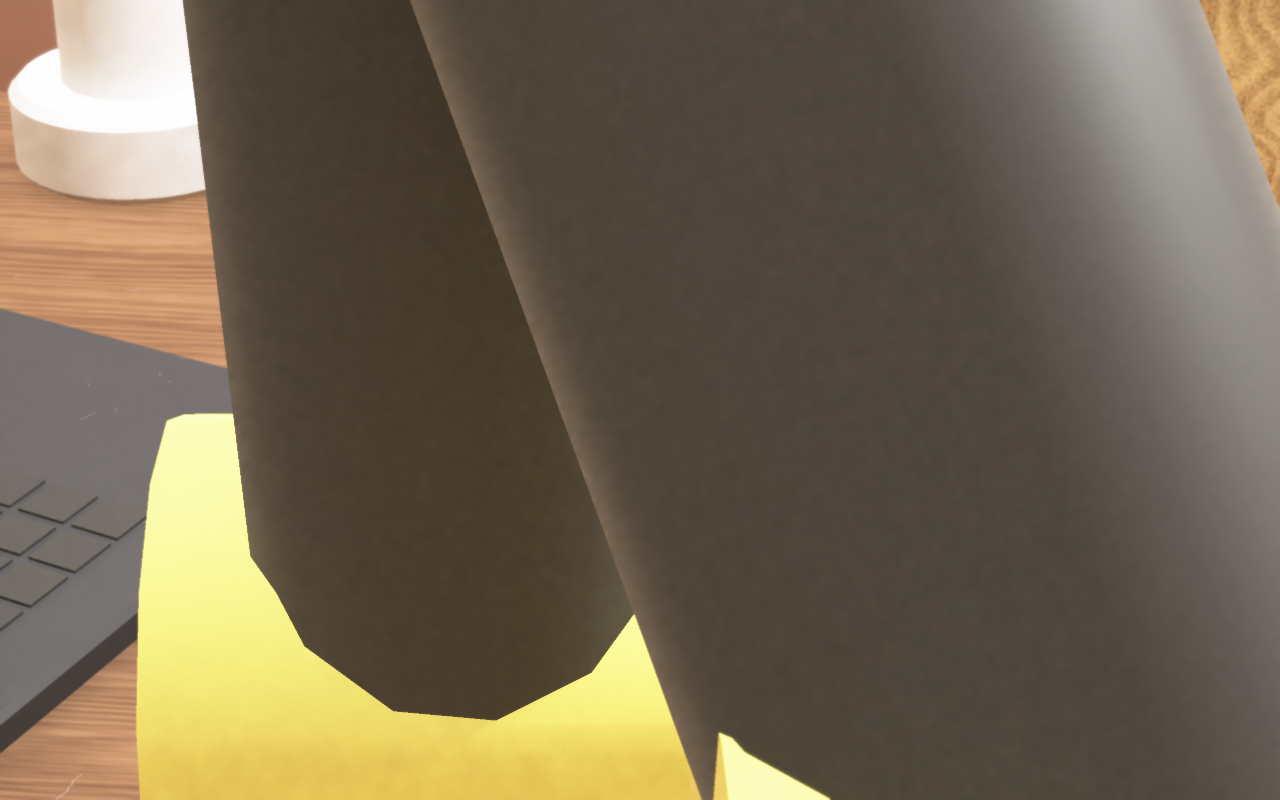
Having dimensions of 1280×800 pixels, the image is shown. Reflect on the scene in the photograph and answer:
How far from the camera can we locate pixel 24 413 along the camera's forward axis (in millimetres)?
733

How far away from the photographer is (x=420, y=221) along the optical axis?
0.329 m

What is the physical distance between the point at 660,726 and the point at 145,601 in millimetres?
89

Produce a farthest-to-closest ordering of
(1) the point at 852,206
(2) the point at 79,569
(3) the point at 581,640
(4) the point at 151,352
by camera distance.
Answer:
(4) the point at 151,352, (2) the point at 79,569, (3) the point at 581,640, (1) the point at 852,206

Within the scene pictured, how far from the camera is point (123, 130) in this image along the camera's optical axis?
88.1 centimetres

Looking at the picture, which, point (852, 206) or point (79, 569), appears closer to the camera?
point (852, 206)

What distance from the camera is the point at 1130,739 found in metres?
0.212

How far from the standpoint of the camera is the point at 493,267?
13.18 inches

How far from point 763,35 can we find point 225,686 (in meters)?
0.215

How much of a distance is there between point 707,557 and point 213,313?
2.015 feet

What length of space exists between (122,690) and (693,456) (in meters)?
0.432

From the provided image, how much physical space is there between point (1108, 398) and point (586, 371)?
5.2cm

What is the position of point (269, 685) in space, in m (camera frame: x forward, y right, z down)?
(0.399, -0.062, 0.048)

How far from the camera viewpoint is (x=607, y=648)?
0.402 m

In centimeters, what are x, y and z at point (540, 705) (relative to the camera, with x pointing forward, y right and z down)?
(40.1, -1.7, 5.1)

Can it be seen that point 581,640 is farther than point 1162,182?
Yes

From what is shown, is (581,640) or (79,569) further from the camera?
(79,569)

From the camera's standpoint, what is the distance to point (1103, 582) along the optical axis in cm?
21.3

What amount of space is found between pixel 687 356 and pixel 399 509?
0.493 feet

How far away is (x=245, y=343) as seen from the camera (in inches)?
14.39

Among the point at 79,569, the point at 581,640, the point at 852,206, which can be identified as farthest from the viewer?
the point at 79,569

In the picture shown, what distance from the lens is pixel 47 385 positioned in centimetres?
74.9

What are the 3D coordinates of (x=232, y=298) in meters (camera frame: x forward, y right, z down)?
(0.362, -0.062, -0.015)
